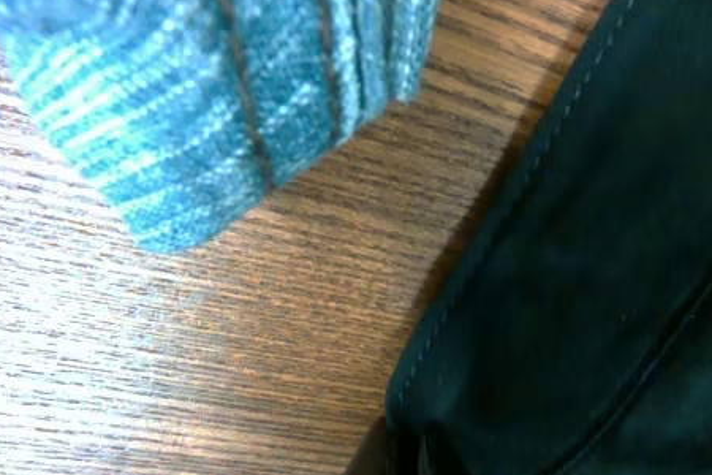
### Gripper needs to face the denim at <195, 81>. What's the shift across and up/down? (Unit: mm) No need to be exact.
left: 13 and up: 68

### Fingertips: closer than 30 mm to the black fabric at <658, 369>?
no

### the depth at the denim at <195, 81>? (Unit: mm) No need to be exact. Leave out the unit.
33

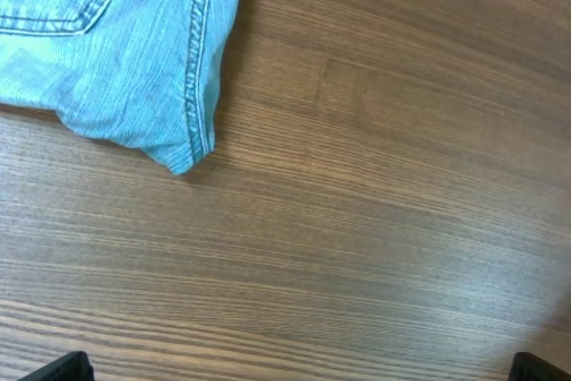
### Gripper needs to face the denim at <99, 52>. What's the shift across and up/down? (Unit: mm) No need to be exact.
left: 123 and up: 52

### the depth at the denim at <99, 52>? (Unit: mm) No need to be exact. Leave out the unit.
255

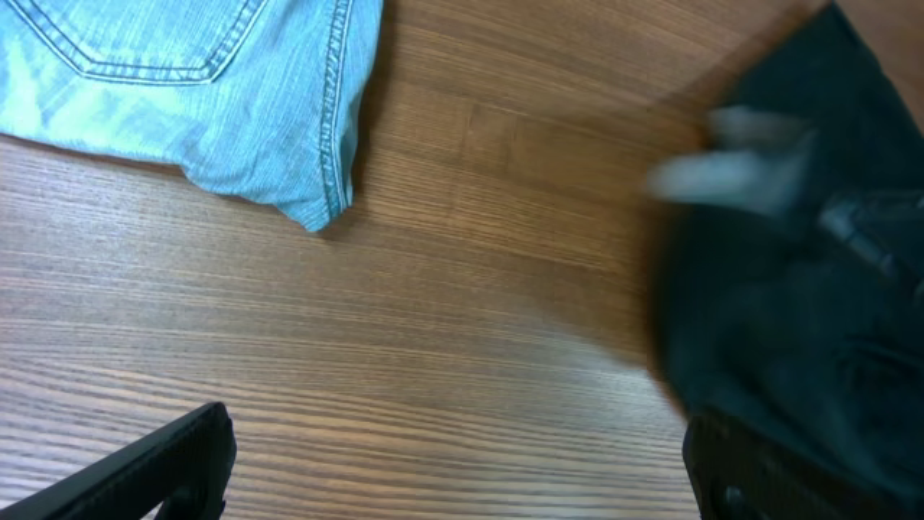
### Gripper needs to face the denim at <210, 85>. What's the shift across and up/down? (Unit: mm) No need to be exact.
left: 142 and up: 46

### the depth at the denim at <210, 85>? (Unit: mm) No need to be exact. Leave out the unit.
262

